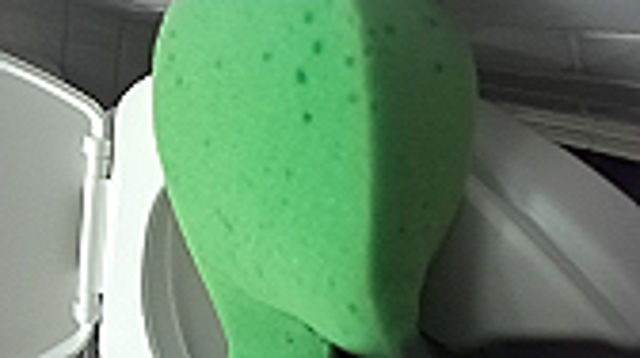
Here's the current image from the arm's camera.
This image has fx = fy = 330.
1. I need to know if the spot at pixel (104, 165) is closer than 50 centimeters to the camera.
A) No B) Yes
B
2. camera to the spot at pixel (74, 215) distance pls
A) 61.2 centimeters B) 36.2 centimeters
B
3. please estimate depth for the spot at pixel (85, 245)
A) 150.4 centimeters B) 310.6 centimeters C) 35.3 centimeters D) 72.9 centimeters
C
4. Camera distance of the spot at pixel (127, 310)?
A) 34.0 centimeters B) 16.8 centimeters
A
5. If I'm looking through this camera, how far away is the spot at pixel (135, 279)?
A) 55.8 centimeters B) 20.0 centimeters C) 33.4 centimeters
C
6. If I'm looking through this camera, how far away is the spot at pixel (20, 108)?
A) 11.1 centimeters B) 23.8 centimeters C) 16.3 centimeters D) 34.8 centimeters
D
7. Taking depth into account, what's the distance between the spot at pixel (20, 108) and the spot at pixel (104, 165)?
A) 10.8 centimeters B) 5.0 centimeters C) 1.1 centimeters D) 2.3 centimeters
A
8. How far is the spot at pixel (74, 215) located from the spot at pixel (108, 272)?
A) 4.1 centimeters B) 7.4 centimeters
B
